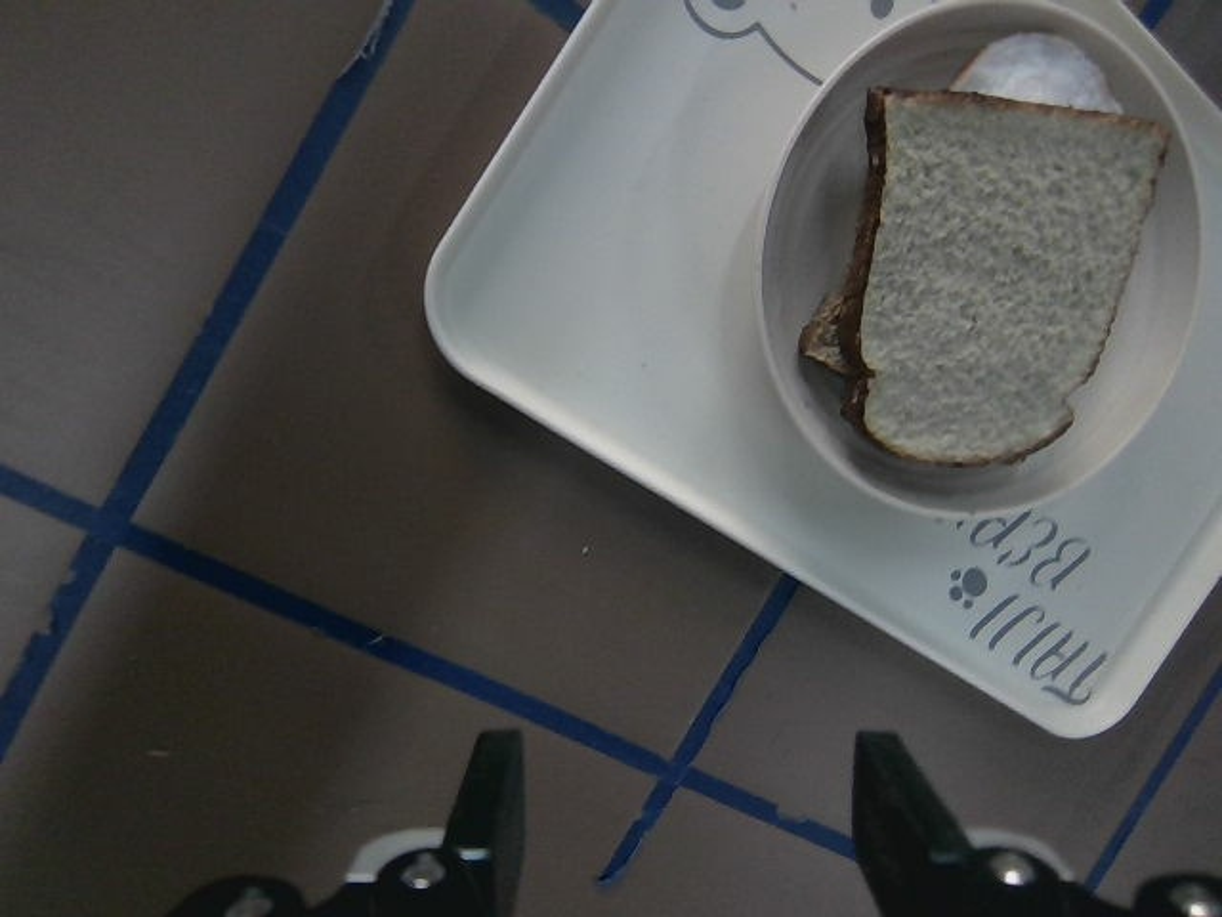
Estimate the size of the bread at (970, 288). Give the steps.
Actual size ≈ 12.5 cm
Edges: (923, 461), (1022, 102)
Size in the image = √((1022 − 923)² + (461 − 102)²) = 372 px
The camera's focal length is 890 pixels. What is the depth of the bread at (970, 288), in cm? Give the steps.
Depth = focal length × actual size ÷ size in the image = 890 × 12.5 ÷ 372 = 29.9 cm
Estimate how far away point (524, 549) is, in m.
0.343
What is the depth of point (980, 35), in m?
0.308
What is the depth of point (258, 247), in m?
0.298
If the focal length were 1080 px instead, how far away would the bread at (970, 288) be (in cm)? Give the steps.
Depth = focal length × actual size ÷ size in the image = 1080 × 12.5 ÷ 372 = 36.3 cm
